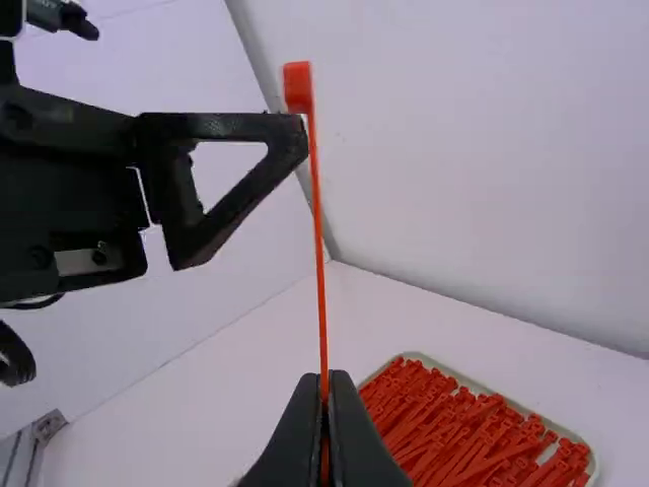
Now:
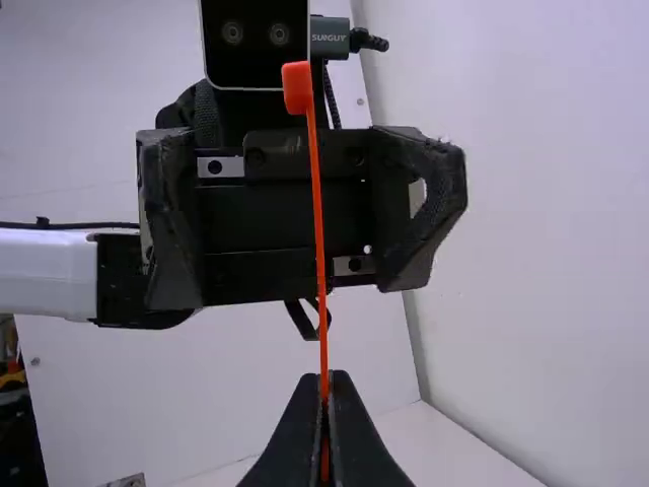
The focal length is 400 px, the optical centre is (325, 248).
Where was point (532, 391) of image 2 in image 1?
[427, 217]
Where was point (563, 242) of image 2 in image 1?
[434, 47]
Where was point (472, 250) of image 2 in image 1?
[347, 87]
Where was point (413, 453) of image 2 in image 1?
[330, 307]
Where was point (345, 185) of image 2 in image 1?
moved
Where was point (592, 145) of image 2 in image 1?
out of view
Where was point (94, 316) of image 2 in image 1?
moved
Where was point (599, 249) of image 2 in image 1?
[469, 43]
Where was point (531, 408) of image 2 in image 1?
[428, 234]
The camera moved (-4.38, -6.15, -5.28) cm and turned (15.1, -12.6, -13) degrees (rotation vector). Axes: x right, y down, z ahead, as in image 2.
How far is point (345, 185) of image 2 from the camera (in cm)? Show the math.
In image 1: it moved, so can't triangulate
Depth ≈ 17.2 cm
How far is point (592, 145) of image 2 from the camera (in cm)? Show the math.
In image 1: out of view, so can't triangulate
Depth ≈ 46.7 cm
